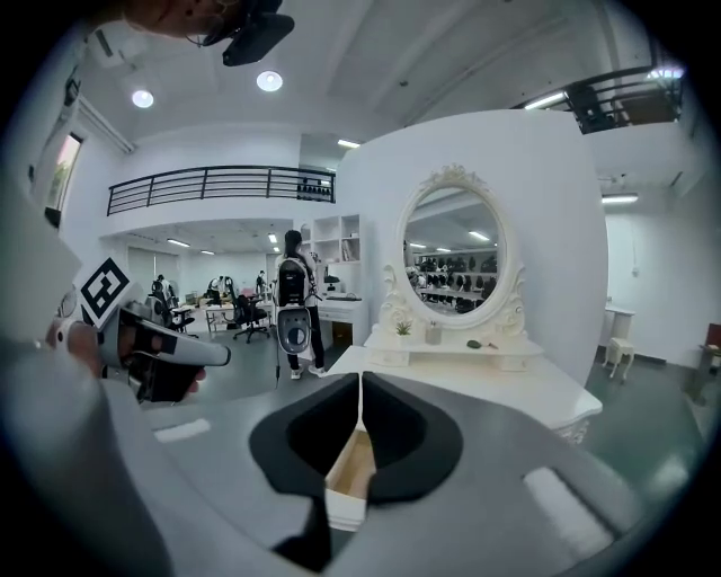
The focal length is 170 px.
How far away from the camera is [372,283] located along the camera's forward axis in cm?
229.2

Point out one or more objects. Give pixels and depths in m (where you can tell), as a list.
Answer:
- backpack [296, 299]: 1.616 m
- drawer [352, 467]

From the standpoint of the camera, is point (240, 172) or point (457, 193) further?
point (240, 172)

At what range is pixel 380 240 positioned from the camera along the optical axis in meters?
2.061

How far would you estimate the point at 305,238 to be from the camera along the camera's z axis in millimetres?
2489

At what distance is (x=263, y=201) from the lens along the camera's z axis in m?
3.370

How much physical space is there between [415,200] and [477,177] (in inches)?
11.51

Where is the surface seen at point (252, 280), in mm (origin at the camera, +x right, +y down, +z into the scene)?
(-3196, -220, 4726)

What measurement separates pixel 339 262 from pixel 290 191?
271.4 centimetres

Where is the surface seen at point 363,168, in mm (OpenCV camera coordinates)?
(95, -1950, 2461)

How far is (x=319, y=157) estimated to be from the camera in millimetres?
3927

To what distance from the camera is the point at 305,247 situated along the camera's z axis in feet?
8.107

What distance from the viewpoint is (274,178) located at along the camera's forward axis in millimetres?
3456

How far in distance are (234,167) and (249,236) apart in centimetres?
182.2

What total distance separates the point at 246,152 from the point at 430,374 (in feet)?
17.369

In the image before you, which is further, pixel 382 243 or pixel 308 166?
pixel 308 166

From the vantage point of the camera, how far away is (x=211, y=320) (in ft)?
10.777

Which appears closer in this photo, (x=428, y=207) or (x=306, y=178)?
(x=428, y=207)
